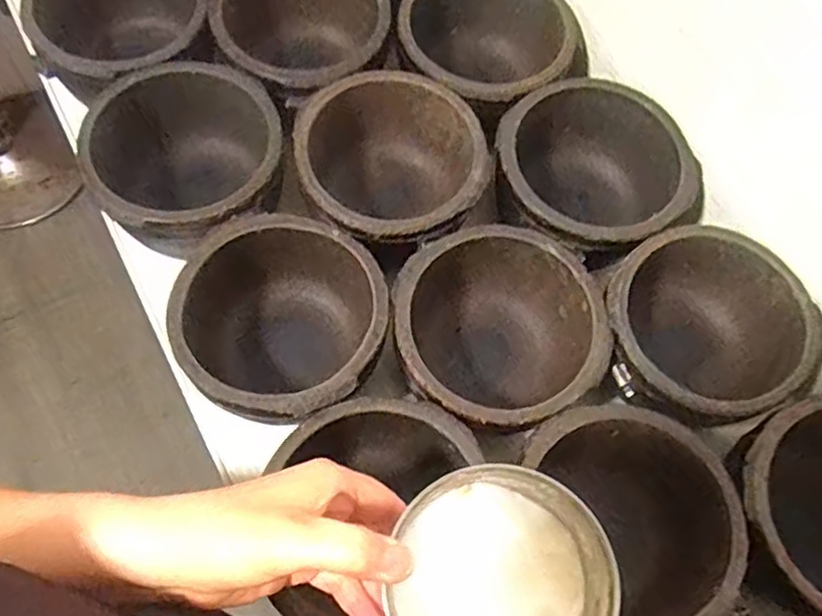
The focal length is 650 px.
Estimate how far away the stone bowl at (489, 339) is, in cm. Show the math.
Endpoints: (393, 331), (611, 331)
Physical size ≈ 16.6 cm
Apparent size = 611 − 393 = 218 px
Depth = focal length × physical size ÷ apparent size = 650 × 16.6 ÷ 218 = 49.5 cm
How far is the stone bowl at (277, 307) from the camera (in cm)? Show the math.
Endpoints: (165, 319), (389, 319)
Physical size ≈ 16.9 cm
Apparent size = 389 − 165 = 224 px
Depth = focal length × physical size ÷ apparent size = 650 × 16.9 ÷ 224 = 49.0 cm
